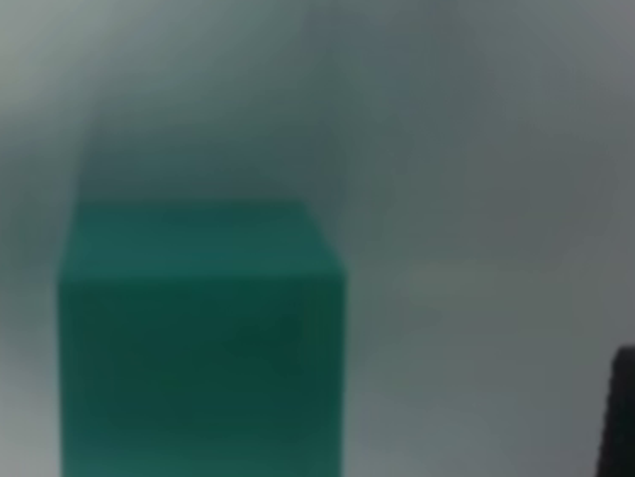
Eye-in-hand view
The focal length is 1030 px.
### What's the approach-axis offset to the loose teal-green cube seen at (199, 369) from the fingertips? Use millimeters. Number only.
17

